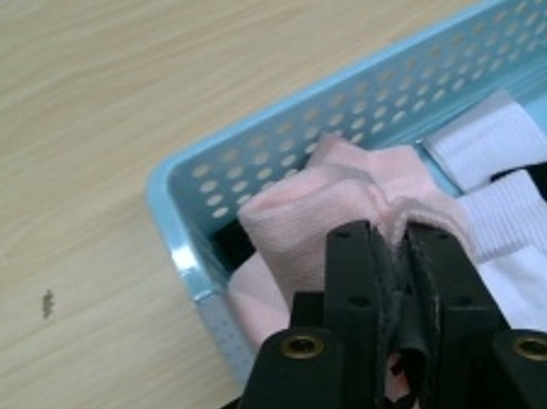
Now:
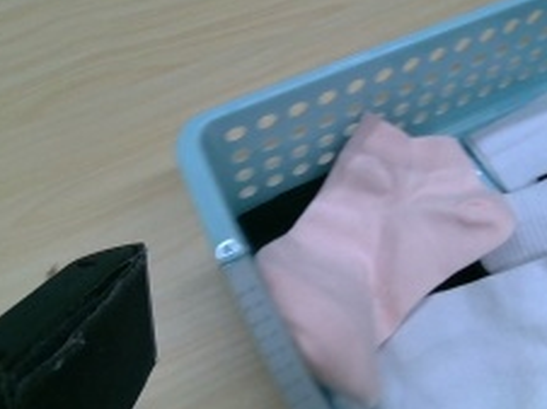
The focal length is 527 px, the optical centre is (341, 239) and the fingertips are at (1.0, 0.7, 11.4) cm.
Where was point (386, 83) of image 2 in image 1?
[339, 106]
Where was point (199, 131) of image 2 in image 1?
[166, 175]
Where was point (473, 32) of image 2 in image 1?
[418, 51]
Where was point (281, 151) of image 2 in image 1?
[247, 176]
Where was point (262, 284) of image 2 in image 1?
[233, 315]
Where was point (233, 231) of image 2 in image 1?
[201, 265]
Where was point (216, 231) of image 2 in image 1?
[185, 271]
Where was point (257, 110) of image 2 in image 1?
[219, 148]
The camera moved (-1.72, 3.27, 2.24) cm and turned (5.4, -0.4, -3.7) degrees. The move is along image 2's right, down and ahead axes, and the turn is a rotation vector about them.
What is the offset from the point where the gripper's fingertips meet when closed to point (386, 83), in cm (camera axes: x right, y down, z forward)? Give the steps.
Match in image 1: (339, 106)
Lens distortion: small
Without the rotation = (339, 106) rotated by (-5.4, 0.4, 3.7) degrees = (350, 158)
Parallax in y = 158 - 83 = 75 px
Pixels from centre = 158 - 239 = -81 px
Depth = (focal length × move down - pixels from centre × move ahead) / parallax = (527 × 3.27 - (-81) × 2.24) / 75 = (1723.29 - (-181.44)) / 75 = 1904.73 / 75 = 25.4 cm
Right of the camera = (x - centre x) × depth / focal length = (386 - 341) × 25.4 / 527 = 2.2 cm
Down from the camera = (y - centre y) × depth / focal length = (83 - 239) × 25.4 / 527 = -7.5 cm
Offset = (right, down, depth) - fingertips = (2.2, -7.5, 25.4) - (1.0, 0.7, 11.4) = (1.2, -8.2, 14.0) cm
Is that point where the fingertips would close? no
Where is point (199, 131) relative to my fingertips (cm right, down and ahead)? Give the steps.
Match in image 1: (166, 175)
Lens distortion: small
Without the rotation = (166, 175) rotated by (-5.4, 0.4, 3.7) degrees = (174, 214)
Parallax in y = 214 - 131 = 83 px
Pixels from centre = 214 - 239 = -25 px
Depth = (focal length × move down - pixels from centre × move ahead) / parallax = (527 × 3.27 - (-25) × 2.24) / 83 = (1723.29 - (-56)) / 83 = 1779.29 / 83 = 21.4 cm
Right of the camera = (x - centre x) × depth / focal length = (199 - 341) × 21.4 / 527 = -5.8 cm
Down from the camera = (y - centre y) × depth / focal length = (131 - 239) × 21.4 / 527 = -4.4 cm
Offset = (right, down, depth) - fingertips = (-5.8, -4.4, 21.4) - (1.0, 0.7, 11.4) = (-6.8, -5.1, 10.0) cm
Is that point where the fingertips would close? no
